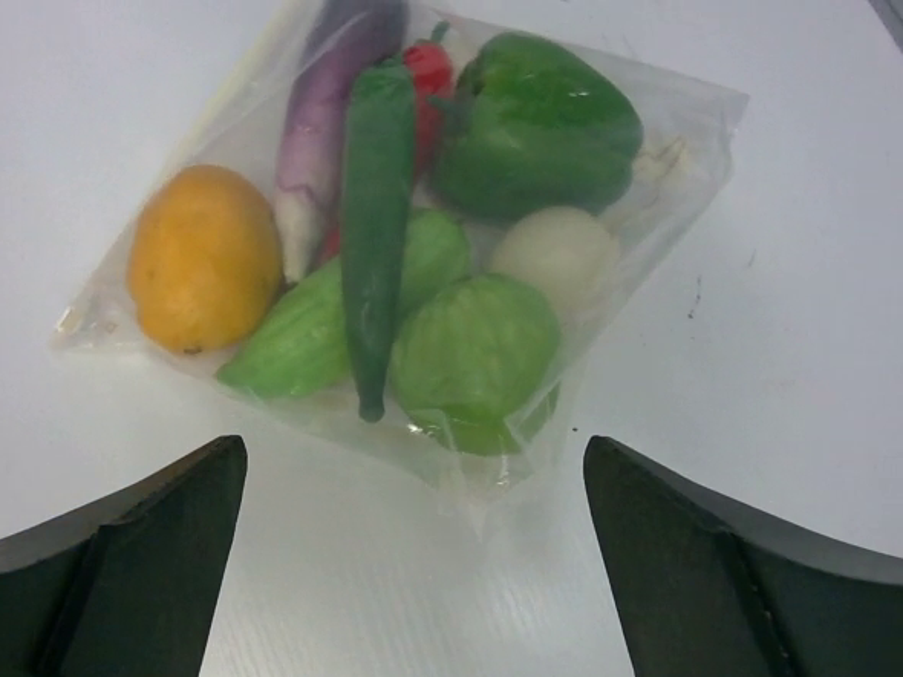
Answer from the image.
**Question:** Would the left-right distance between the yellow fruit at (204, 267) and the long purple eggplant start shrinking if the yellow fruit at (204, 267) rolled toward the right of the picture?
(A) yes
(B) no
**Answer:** A

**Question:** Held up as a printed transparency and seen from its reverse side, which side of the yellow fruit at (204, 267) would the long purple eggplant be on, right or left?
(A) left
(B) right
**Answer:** A

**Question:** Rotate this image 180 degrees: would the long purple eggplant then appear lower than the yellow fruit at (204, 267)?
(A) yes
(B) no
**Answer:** A

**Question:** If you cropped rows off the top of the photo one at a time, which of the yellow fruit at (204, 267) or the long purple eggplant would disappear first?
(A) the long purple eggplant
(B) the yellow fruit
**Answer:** A

